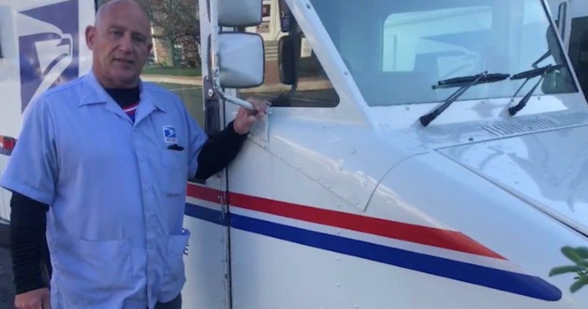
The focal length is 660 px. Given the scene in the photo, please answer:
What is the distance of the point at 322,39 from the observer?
2.42 metres

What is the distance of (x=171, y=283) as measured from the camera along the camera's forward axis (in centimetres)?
251

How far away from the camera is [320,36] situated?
2.43 metres

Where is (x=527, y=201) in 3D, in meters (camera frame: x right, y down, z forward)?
(0.70, 0.14, 2.00)

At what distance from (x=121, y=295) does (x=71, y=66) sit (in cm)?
173

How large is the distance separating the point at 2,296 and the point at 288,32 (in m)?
3.91

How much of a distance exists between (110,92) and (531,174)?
154 centimetres

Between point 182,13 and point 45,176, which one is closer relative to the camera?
point 45,176

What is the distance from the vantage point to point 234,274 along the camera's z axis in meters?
2.65

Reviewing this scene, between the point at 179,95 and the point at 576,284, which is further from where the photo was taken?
the point at 179,95

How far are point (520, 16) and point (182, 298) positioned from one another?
2059 millimetres

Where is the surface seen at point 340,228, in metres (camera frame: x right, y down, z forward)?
(0.16, 0.25, 2.23)

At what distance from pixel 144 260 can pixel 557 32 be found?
7.60 feet

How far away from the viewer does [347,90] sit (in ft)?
7.80

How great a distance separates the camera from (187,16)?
283cm

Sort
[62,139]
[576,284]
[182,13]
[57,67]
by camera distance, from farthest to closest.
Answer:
[57,67], [182,13], [62,139], [576,284]

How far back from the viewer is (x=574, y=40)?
5.02 metres

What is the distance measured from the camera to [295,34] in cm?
250

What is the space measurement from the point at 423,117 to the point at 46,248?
2076 millimetres

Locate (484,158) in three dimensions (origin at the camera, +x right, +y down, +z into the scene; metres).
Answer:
(0.64, 0.01, 2.24)

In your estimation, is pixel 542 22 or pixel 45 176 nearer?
pixel 45 176

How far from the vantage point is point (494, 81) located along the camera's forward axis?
2831 millimetres

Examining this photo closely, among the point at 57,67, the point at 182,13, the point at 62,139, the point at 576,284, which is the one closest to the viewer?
the point at 576,284
